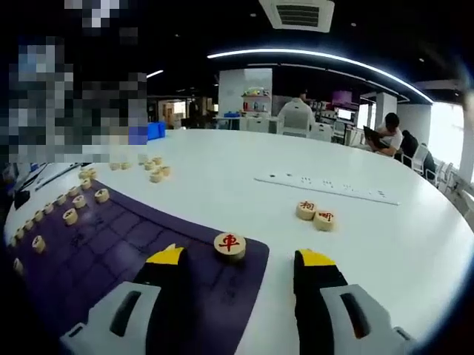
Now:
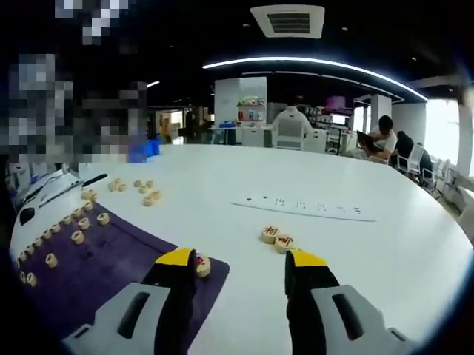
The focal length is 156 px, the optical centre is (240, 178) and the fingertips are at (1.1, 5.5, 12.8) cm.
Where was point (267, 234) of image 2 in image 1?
[305, 208]
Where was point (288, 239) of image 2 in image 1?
[328, 214]
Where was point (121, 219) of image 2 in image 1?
[126, 196]
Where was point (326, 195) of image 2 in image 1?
[349, 178]
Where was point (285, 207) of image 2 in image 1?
[313, 185]
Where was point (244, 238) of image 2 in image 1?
[277, 214]
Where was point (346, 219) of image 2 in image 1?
[373, 200]
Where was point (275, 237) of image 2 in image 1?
[315, 211]
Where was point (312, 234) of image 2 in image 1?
[347, 212]
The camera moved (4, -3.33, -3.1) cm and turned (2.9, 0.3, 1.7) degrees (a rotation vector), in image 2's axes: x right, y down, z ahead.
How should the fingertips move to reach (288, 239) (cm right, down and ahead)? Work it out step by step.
Match in image 1: (328, 214)
Lens distortion: too large to triangulate
Depth ≈ 18.7 cm
Right of the camera ≈ 6.3 cm
Down from the camera ≈ 8.0 cm
From the fingertips = (right, down, depth) - fingertips = (6.3, 8.0, 18.7) - (1.1, 5.5, 12.8) = (5.2, 2.5, 5.9) cm
If I closed now, would that point be between the fingertips? no
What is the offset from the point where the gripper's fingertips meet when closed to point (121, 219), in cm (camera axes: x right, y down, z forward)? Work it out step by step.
Match in image 1: (126, 196)
Lens distortion: too large to triangulate
Depth ≈ 22.4 cm
Right of the camera ≈ -22.3 cm
Down from the camera ≈ 7.7 cm
From the fingertips = (right, down, depth) - fingertips = (-22.3, 7.7, 22.4) - (1.1, 5.5, 12.8) = (-23.4, 2.2, 9.6) cm
If I closed now, would that point be between the fingertips? no
